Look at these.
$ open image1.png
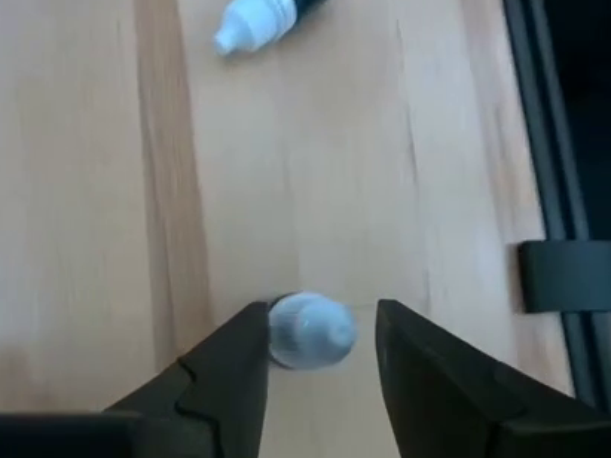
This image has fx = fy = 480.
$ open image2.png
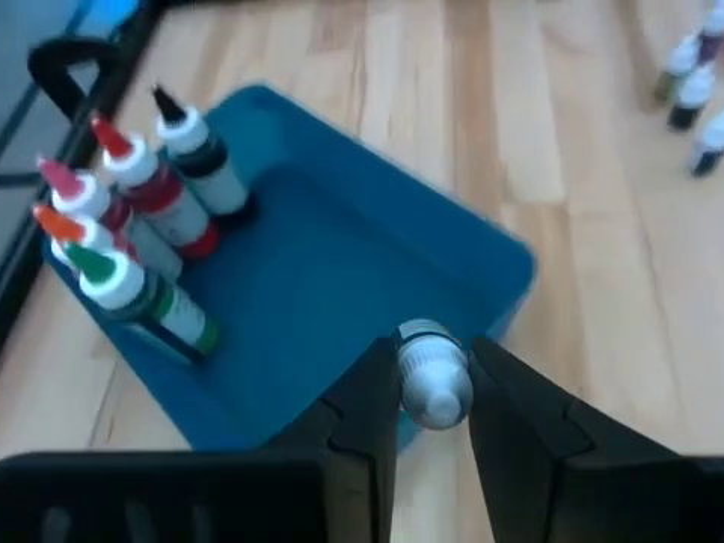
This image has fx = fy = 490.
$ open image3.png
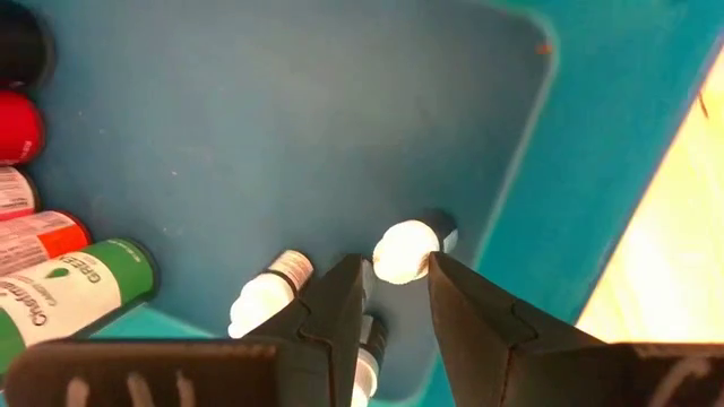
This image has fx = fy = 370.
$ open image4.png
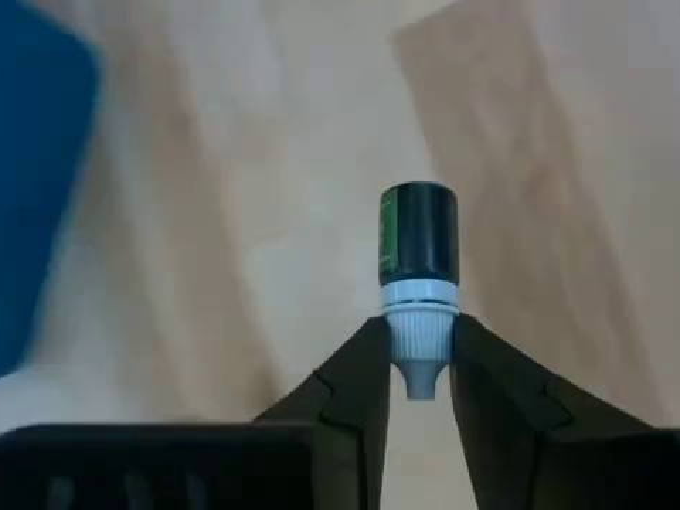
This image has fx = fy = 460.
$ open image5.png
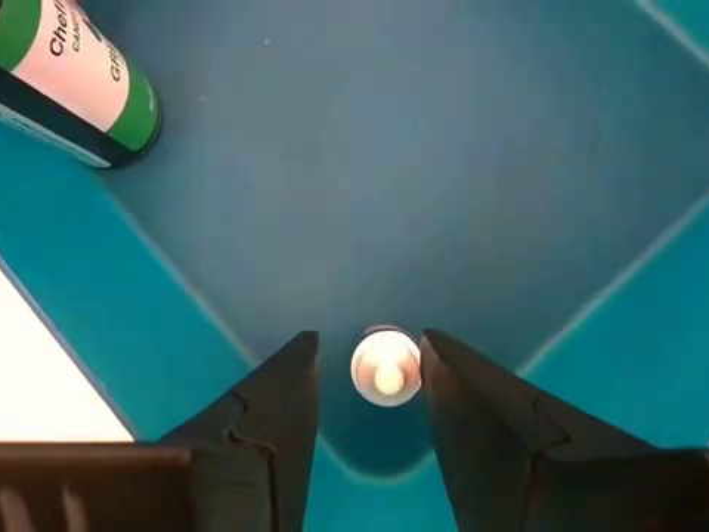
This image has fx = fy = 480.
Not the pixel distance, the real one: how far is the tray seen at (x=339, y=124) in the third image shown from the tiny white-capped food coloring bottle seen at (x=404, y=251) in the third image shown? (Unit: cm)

5.9 centimetres

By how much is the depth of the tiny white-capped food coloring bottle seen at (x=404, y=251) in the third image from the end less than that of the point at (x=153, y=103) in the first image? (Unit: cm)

3.1 centimetres

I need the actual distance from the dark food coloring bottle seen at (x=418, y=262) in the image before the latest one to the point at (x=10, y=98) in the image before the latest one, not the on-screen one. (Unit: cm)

17.2 centimetres

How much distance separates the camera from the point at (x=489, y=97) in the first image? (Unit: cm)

18.7 centimetres

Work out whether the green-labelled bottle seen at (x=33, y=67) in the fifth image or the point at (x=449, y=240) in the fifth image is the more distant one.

The point at (x=449, y=240) in the fifth image

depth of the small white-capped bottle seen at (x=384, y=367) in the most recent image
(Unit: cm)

11.0 centimetres

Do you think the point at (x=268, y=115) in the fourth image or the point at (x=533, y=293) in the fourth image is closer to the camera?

The point at (x=533, y=293) in the fourth image

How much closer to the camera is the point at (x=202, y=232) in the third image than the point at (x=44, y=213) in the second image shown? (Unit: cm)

9.0 centimetres

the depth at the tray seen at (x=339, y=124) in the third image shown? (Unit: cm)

14.1 centimetres

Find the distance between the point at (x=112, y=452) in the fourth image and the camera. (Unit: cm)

3.7 centimetres

